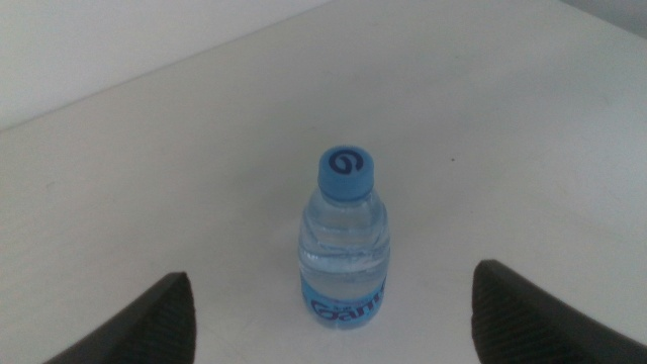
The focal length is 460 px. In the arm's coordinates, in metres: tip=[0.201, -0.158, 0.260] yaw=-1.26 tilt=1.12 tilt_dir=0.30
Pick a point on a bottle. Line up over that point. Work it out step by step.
Bottle: at (345, 243)
Where the gripper would land: below the image
Offset right in the image ≈ 0.010 m
Offset up in the image ≈ 0.111 m
Image right, in the arm's axes = (cos(yaw), sin(yaw)) = (cos(-1.26), sin(-1.26)) = (0.306, -0.952)
Image up, in the arm's axes = (-sin(yaw), cos(yaw)) = (0.952, 0.306)
Move = offset right · image right + offset up · image up = 0.010 · (0.306, -0.952) + 0.111 · (0.952, 0.306) = (0.109, 0.024) m
New position = tip + move = (0.201, -0.158) + (0.109, 0.024) = (0.310, -0.134) m
Distance to move = √(0.109² + 0.024²) = 0.112 m
Lined up before moving (within 0.02 m)? 0.112 ≥ 0.02, so no
